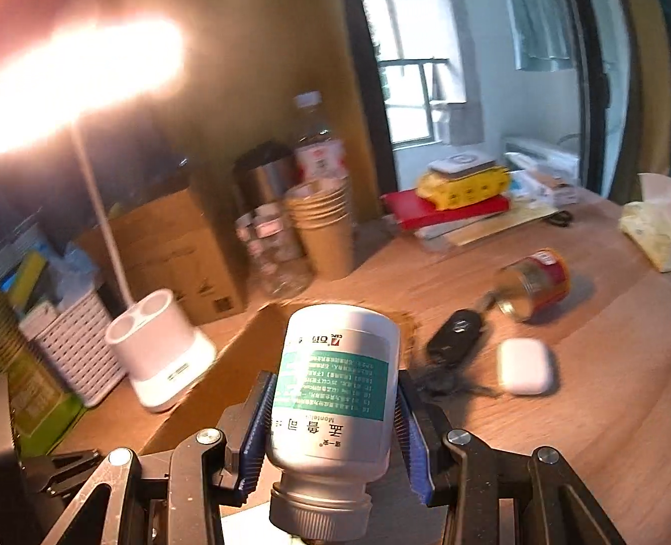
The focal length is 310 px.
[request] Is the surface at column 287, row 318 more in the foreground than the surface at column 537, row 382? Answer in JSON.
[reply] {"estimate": false}
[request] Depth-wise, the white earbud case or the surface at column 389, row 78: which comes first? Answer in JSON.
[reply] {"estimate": "white earbud case"}
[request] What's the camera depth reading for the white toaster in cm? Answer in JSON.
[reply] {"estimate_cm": null}
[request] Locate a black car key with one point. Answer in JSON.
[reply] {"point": [455, 335]}
